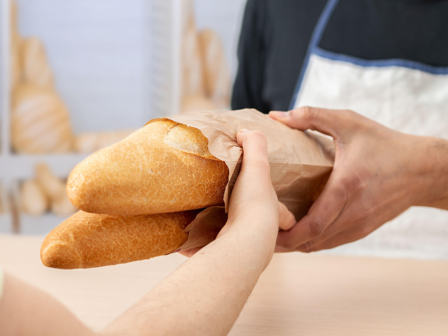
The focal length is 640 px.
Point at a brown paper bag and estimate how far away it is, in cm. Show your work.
Location: (283, 156)
Edge pixels: (214, 155), (332, 155)
Apparent size = 332 − 214 = 118 px
True size ≈ 15.1 cm
Depth = focal length × true size / apparent size = 640 × 15.1 / 118 = 81.9 cm
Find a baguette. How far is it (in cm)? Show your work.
Location: (150, 173)
Edge pixels: (66, 185), (224, 163)
Apparent size = √((224 − 66)² + (185 − 163)²) = 160 px
True size ≈ 16.8 cm
Depth = focal length × true size / apparent size = 640 × 16.8 / 160 = 67.2 cm
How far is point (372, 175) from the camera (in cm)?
88.7
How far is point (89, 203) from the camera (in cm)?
62.8
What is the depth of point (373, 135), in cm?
89.5
